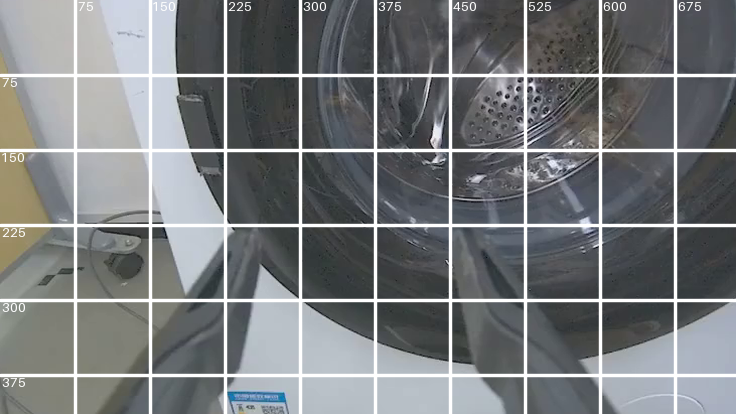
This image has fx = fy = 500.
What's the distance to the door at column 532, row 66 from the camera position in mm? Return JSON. {"value_mm": 399}
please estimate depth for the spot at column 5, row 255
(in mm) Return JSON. {"value_mm": 910}
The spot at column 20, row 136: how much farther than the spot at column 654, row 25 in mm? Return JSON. {"value_mm": 567}
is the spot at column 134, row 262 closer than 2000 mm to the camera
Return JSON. {"value": true}
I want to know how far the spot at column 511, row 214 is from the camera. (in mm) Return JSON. {"value_mm": 452}
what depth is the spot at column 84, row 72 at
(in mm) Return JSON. {"value_mm": 926}
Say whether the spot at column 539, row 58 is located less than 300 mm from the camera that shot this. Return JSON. {"value": false}
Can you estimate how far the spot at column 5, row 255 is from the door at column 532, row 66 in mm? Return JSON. {"value_mm": 988}
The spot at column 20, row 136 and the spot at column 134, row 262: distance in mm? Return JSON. {"value_mm": 324}
